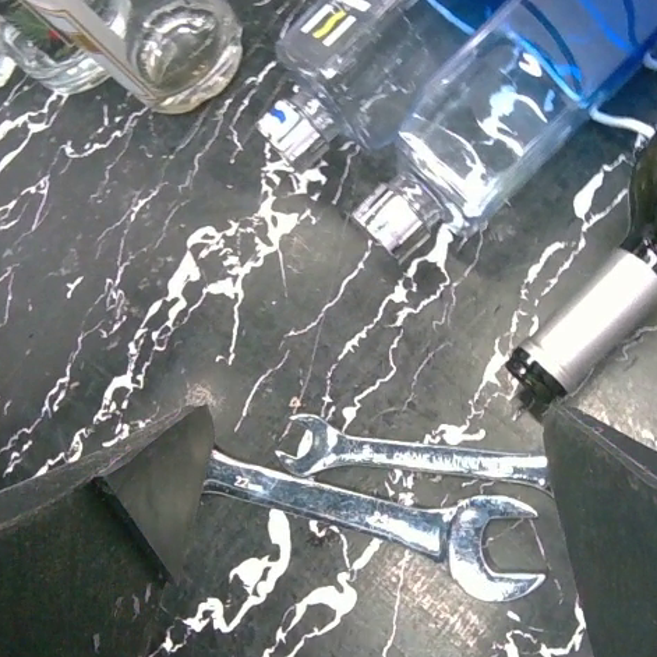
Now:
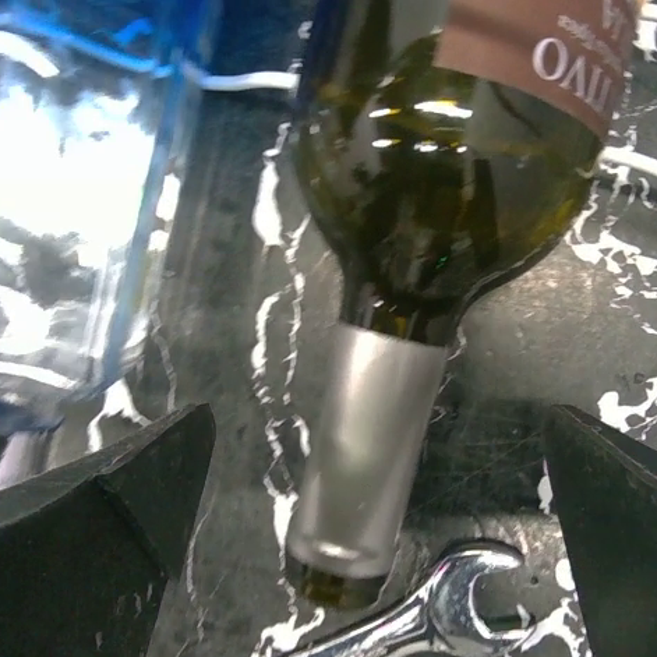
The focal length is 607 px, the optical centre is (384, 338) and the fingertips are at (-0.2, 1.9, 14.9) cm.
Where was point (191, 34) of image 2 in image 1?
[601, 90]
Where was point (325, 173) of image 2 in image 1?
[653, 174]
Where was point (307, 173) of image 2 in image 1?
[644, 169]
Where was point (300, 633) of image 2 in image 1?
[464, 438]
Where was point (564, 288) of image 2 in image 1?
out of view
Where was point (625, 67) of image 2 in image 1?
out of view
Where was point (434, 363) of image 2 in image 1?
out of view
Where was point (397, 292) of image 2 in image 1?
out of view
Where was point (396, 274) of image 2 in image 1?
out of view
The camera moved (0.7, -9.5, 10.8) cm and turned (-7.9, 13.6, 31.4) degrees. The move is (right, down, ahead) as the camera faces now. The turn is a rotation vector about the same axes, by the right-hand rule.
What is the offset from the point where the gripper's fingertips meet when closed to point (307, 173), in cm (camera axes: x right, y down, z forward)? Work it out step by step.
Same point in image 1: (644, 169)
Lens distortion: small
With the camera's turn undone = (644, 169) rotated by (7.9, -13.6, -31.4) degrees = (357, 14)
Parallax in y = 14 − 173 = -159 px
Pixels from centre = 14 − 338 = -324 px
Depth = (focal length × move down − pixels from centre × move ahead) ÷ parallax = (607 × (-9.5) − (-324) × 10.8) ÷ (-159) = (-5766.5 − (-3499.2)) ÷ (-159) = -2267.3 ÷ (-159) = 14.3 cm
Right of the camera = (x − centre x) × depth ÷ focal length = (307 − 384) × 14.3 ÷ 607 = -1.8 cm
Down from the camera = (y − centre y) × depth ÷ focal length = (173 − 338) × 14.3 ÷ 607 = -3.9 cm
Offset = (right, down, depth) − fingertips = (-1.8, -3.9, 14.3) − (-0.2, 1.9, 14.9) = (-1.6, -5.8, -0.6) cm
Between the fingers? no
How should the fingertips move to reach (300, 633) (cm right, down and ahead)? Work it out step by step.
Same point in image 1: (464, 438)
Lens distortion: small
With the camera's turn undone = (464, 438) rotated by (7.9, -13.6, -31.4) degrees = (343, 340)
Parallax in y = 340 − 633 = -293 px
Pixels from centre = 340 − 338 = 2 px
Depth = (focal length × move down − pixels from centre × move ahead) ÷ parallax = (607 × (-9.5) − 2 × 10.8) ÷ (-293) = (-5766.5 − 21.6) ÷ (-293) = -5788.1 ÷ (-293) = 19.8 cm
Right of the camera = (x − centre x) × depth ÷ focal length = (300 − 384) × 19.8 ÷ 607 = -2.7 cm
Down from the camera = (y − centre y) × depth ÷ focal length = (633 − 338) × 19.8 ÷ 607 = 9.6 cm
Offset = (right, down, depth) − fingertips = (-2.7, 9.6, 19.8) − (-0.2, 1.9, 14.9) = (-2.5, 7.7, 4.9) cm
Between the fingers? no
